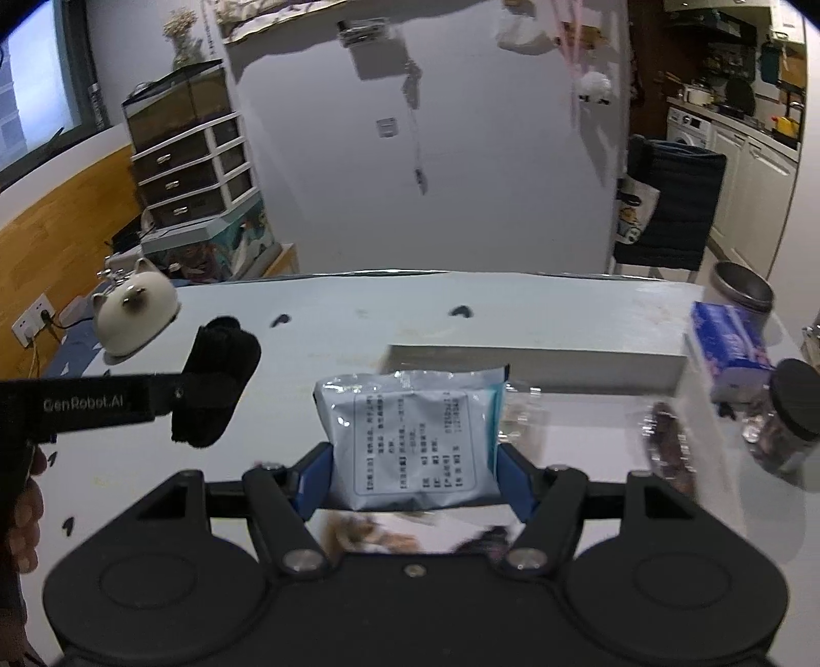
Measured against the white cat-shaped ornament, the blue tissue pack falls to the right in the image.
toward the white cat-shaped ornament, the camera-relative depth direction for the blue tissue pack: farther
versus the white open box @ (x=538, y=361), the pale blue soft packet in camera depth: closer
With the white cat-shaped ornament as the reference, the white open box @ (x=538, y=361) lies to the right in the picture.
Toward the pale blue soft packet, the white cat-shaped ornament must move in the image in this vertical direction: down.
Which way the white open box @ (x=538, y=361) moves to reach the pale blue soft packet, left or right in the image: left.
